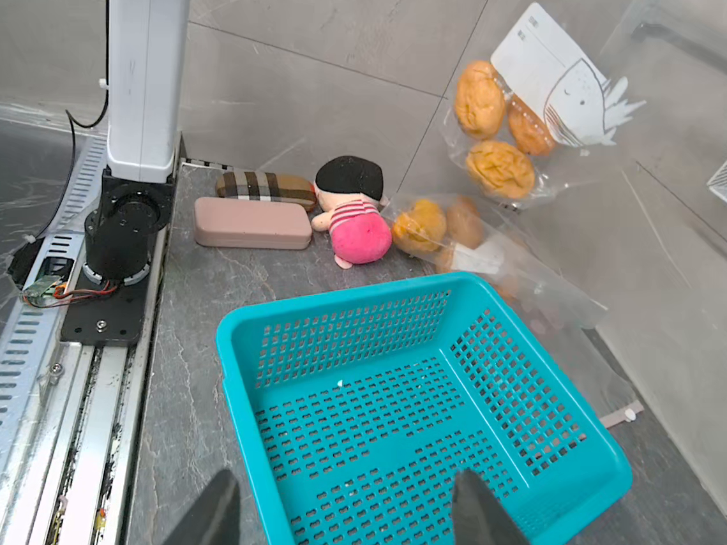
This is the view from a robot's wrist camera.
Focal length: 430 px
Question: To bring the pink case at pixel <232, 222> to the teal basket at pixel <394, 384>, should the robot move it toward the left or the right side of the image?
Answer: right

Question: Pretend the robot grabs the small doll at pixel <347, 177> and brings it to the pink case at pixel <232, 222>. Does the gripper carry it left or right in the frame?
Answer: left

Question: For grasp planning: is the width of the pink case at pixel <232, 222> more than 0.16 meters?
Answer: no

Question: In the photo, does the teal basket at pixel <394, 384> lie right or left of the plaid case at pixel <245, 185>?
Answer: right

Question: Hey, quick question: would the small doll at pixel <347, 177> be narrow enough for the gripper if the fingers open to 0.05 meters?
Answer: no

